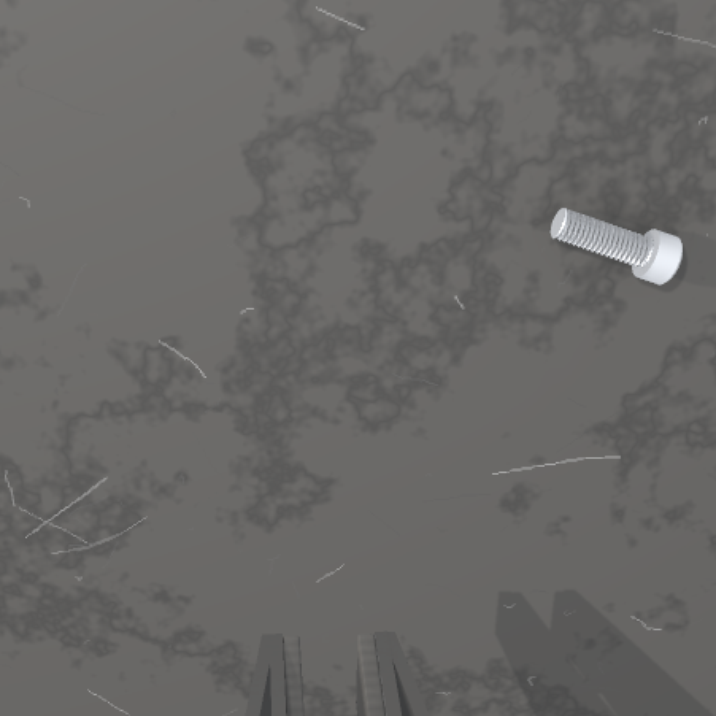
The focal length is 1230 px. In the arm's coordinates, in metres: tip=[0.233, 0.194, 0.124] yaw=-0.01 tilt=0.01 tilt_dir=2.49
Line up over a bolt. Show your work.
Bolt: at (621, 243)
Where the gripper would land: (300, 303)
Gap right in the image ≈ 0.058 m
Gap up in the image ≈ 0.015 m
Image right, in the arm's axes = (cos(yaw), sin(yaw)) = (cos(-0.01), sin(-0.01)) = (1.000, -0.010)
Image up, in the arm's axes = (-sin(yaw), cos(yaw)) = (0.010, 1.000)
Move = gap right × image right + gap up × image up = 0.058 × (1.000, -0.010) + 0.015 × (0.010, 1.000) = (0.058, 0.014) m
New position = tip + move = (0.233, 0.194) + (0.058, 0.014) = (0.291, 0.208) m
Length of the move = √(0.058² + 0.014²) = 0.060 m
Lined up before the move (within 0.02 m)? 0.060 ≥ 0.02, so no
